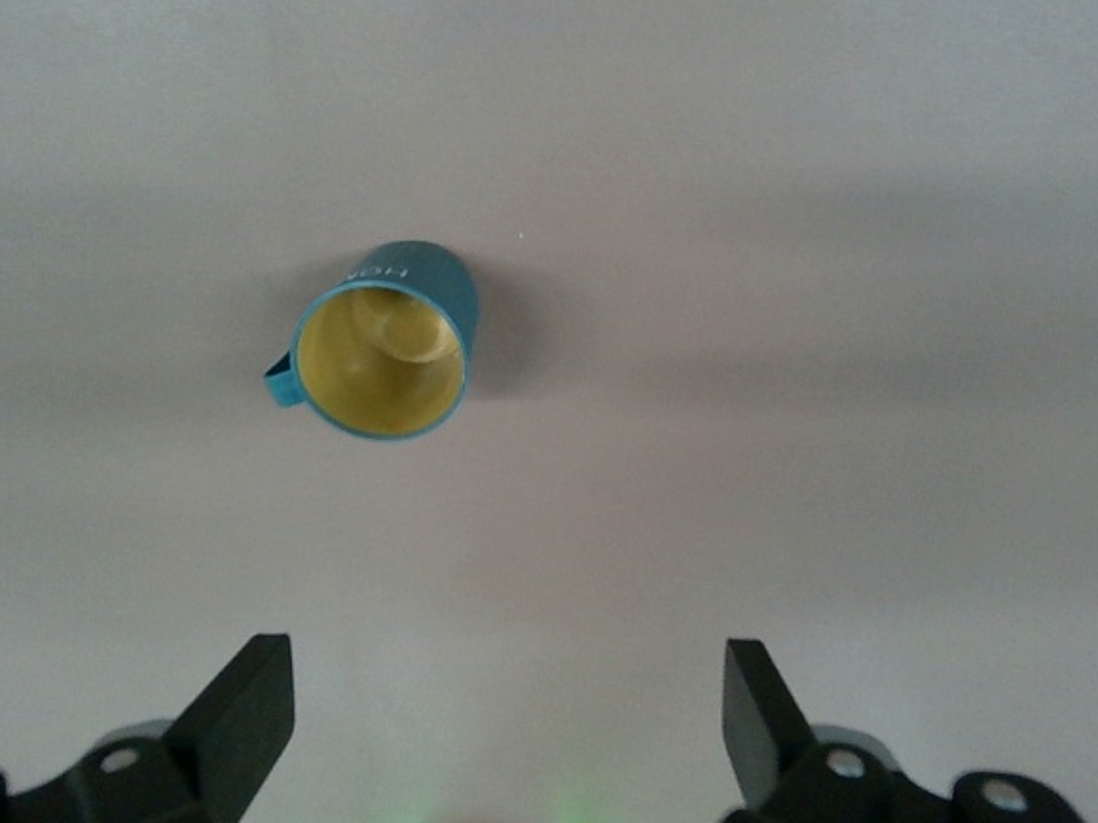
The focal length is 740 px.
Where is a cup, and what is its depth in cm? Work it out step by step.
Pixel: (376, 361)
Edges: (337, 428), (449, 251)
Apparent span = √((449 − 337)² + (428 − 251)²) = 209 px
Physical span ≈ 11.4 cm
Depth = focal length × physical span / apparent span = 740 × 11.4 / 209 = 40.4 cm
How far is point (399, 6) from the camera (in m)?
0.37
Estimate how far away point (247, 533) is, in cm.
49.7
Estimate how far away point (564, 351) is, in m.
0.45
